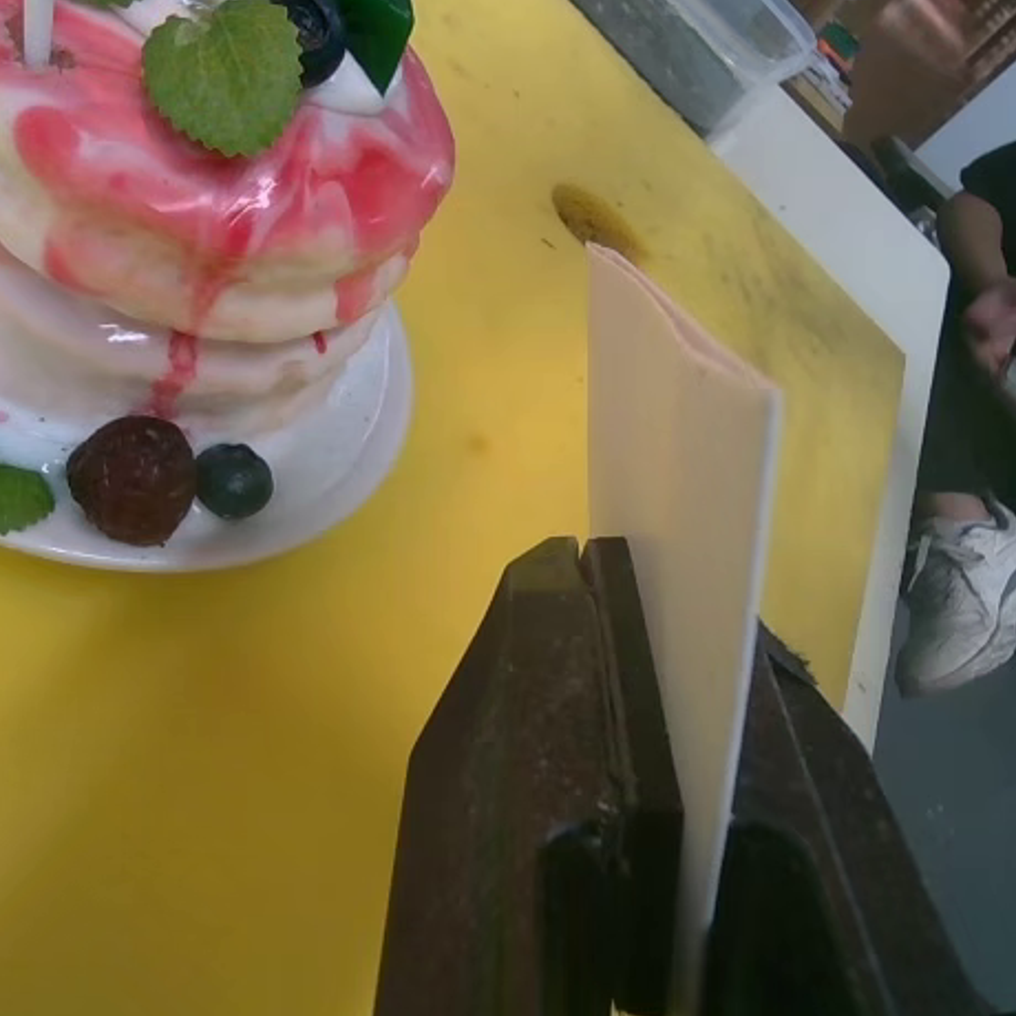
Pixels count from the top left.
To push the green leaf off the nearer of the photo's left and right edges, which side of it do I poke, right or left? Answer: right
Suppose a robot drags the green leaf a little to the left. Relative to the image, is that away from the centre or toward the centre? Answer: away from the centre
